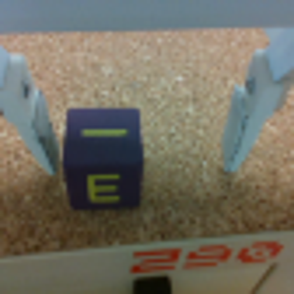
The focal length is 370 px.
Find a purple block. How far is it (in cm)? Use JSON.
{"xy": [103, 148], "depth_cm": 15.9}
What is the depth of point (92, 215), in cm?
17.9
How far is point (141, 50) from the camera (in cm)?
26.8
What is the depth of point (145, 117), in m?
0.224
